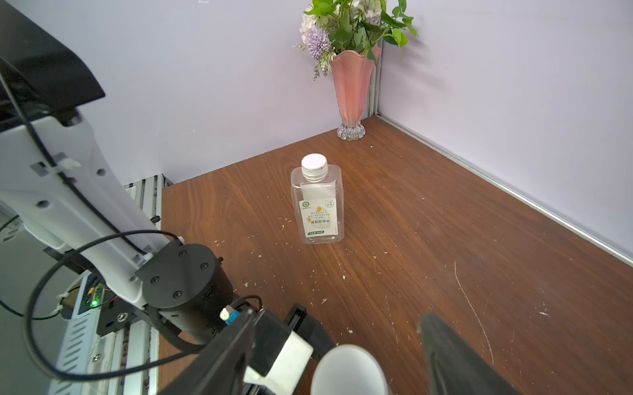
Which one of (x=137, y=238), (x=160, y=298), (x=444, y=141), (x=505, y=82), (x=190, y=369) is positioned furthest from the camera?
(x=444, y=141)

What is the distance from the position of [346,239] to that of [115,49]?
23.22 inches

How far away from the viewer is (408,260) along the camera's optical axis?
1.307 ft

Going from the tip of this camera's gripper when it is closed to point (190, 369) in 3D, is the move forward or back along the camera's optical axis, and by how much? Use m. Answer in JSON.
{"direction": "back", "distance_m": 0.034}

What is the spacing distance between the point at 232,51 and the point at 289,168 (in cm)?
29.8

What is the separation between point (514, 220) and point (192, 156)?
0.793m

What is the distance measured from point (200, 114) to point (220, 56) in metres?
0.142

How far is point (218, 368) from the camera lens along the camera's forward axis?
0.067 metres

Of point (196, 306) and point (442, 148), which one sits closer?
point (196, 306)

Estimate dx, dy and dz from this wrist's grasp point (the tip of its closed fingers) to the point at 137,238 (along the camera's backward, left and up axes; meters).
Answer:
(-0.119, 0.185, 0.015)

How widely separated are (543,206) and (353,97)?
0.500 metres

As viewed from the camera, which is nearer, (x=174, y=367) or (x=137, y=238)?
(x=137, y=238)

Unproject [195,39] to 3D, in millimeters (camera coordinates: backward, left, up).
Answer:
(-495, 295, 333)

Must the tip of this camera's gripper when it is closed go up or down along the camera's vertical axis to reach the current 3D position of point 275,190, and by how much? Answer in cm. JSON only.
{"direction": "up", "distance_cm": 7.0}

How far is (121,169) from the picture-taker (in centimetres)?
55.8

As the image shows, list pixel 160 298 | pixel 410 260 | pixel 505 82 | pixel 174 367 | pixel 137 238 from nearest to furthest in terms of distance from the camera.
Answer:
pixel 160 298 → pixel 137 238 → pixel 174 367 → pixel 410 260 → pixel 505 82

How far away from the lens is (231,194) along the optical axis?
1.849 feet

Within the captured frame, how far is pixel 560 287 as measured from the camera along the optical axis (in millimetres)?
357

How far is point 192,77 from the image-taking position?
0.527 m

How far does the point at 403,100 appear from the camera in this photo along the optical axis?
0.711 m

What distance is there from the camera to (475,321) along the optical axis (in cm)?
32.5

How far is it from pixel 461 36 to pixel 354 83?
0.253 m

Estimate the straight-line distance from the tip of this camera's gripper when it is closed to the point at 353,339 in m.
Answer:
0.261

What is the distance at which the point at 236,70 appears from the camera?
0.561m

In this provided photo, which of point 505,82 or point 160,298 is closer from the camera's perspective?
point 160,298

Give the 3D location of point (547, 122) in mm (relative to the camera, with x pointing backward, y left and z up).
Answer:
(-422, -419, 137)

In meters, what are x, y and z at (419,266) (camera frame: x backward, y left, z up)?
(-0.390, -0.162, -0.110)
